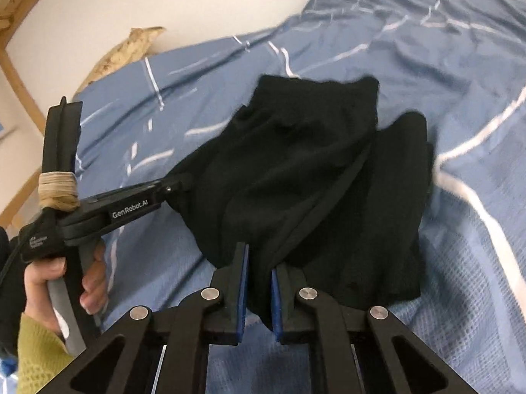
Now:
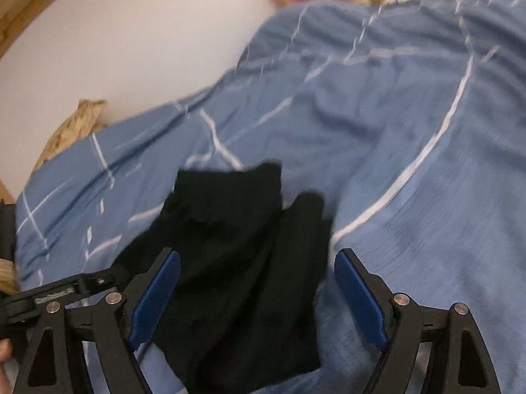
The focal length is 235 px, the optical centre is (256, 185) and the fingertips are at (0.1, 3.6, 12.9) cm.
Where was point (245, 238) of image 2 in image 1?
[344, 143]
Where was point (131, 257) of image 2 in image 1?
[196, 164]
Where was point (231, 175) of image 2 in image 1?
[326, 84]
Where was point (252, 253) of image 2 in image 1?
[346, 162]
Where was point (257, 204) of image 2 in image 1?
[356, 113]
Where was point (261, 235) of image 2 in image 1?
[358, 144]
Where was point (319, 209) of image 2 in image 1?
[425, 130]
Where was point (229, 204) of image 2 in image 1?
[323, 112]
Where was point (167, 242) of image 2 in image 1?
[242, 147]
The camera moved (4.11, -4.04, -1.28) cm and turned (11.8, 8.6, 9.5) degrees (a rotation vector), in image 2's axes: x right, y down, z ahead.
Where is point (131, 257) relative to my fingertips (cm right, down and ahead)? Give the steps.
Match in image 1: (196, 164)
Lens distortion: too large to triangulate
Estimated depth: about 21.8 cm
Right of the camera: about -13.3 cm
Down from the camera: about 7.8 cm
Offset = (right, down, depth) - fingertips = (-13.3, 7.8, 21.8) - (0.1, 3.6, 12.9) = (-13.4, 4.2, 8.9) cm
Would the fingertips close on that exact spot? no
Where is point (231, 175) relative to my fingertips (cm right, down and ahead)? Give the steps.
Match in image 1: (326, 84)
Lens distortion: too large to triangulate
Estimated depth: about 21.0 cm
Right of the camera = (x - centre x) * depth / focal length = (231 - 256) * 21.0 / 235 = -2.2 cm
Down from the camera = (y - centre y) * depth / focal length = (175 - 185) * 21.0 / 235 = -0.9 cm
Offset = (right, down, depth) - fingertips = (-2.2, -0.9, 21.0) - (0.1, 3.6, 12.9) = (-2.3, -4.5, 8.1) cm
Would the fingertips close on that exact spot? no
